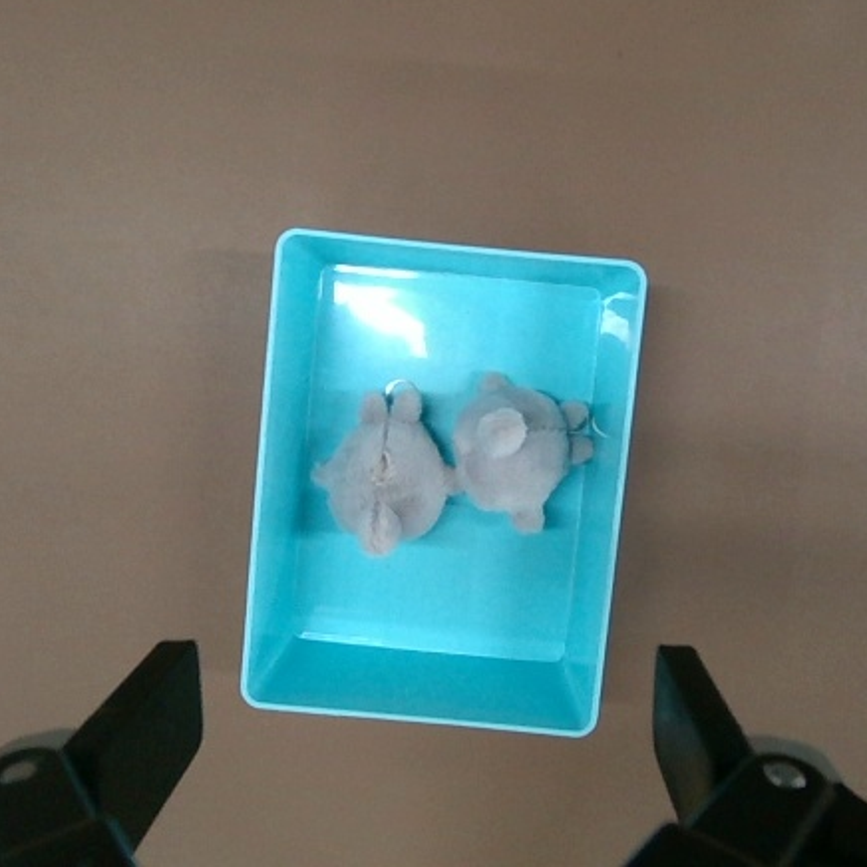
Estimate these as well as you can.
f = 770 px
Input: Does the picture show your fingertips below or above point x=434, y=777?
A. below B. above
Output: B.
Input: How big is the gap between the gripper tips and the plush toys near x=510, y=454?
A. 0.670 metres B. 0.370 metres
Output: B.
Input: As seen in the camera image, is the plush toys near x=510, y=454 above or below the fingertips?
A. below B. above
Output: B.
